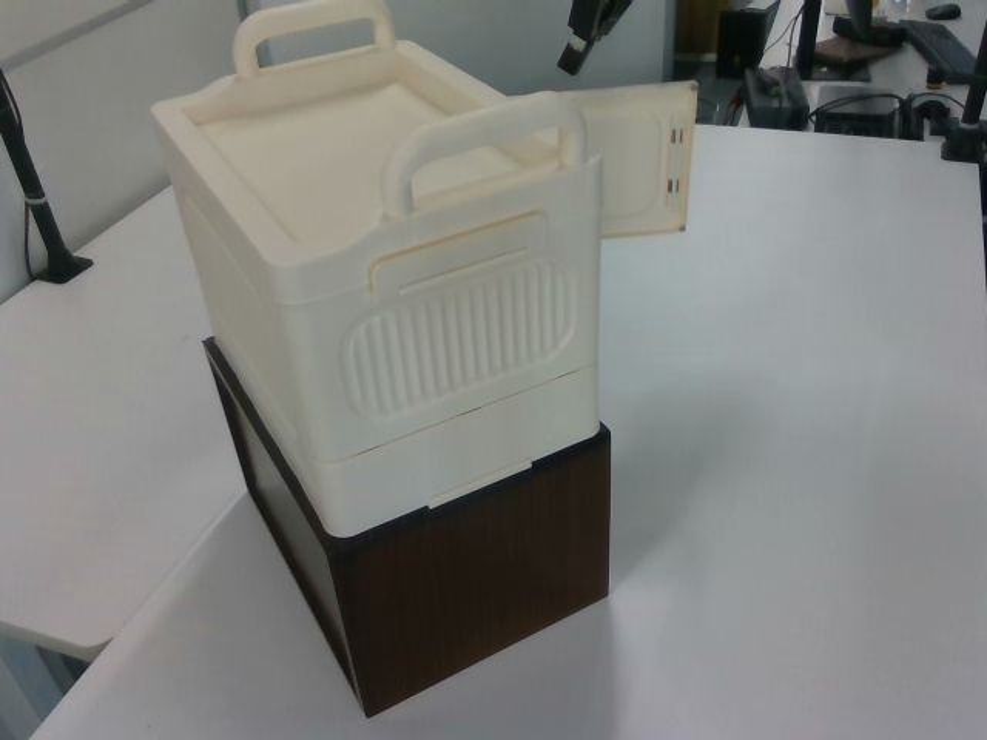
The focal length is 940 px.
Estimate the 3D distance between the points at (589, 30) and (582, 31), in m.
0.012
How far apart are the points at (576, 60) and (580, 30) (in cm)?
3.8
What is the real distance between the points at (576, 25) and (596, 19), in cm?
2.6
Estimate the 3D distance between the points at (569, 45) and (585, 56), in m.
0.020
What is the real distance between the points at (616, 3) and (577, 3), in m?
0.044
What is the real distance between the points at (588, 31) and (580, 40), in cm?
2.8
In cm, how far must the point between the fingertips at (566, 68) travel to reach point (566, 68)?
0.7
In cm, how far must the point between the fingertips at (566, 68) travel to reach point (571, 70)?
1.0
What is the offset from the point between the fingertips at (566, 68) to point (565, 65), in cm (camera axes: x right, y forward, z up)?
-0.3, -1.2, -0.1
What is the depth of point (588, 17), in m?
0.913
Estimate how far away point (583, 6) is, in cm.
91.0
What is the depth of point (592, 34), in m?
0.936
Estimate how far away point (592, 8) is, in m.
0.899
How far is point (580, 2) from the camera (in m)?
0.903
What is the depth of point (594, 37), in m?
0.953
